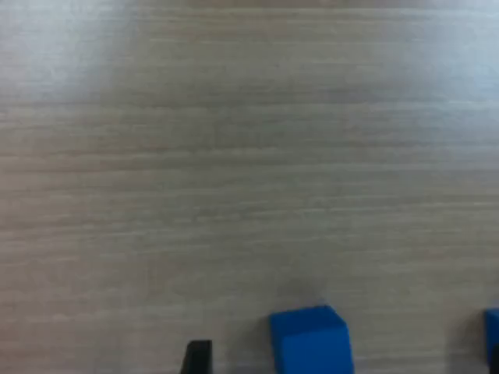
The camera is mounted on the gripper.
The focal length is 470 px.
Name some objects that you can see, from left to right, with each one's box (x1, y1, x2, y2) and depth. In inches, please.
1. blue cube: [270, 305, 354, 374]; 6.7 in
2. blue cube: [485, 309, 499, 365]; 7.8 in

